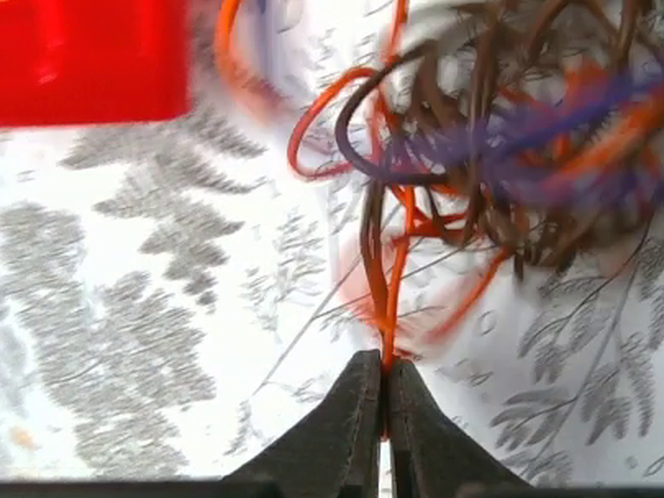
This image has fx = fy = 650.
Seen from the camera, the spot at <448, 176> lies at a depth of 14.7 cm.
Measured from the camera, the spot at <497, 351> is 16.4 cm away.
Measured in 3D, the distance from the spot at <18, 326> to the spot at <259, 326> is 13.5 cm.
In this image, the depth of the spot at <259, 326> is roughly 20.7 cm.
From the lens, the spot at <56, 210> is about 23.5 cm away.
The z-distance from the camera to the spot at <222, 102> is 17.8 cm.
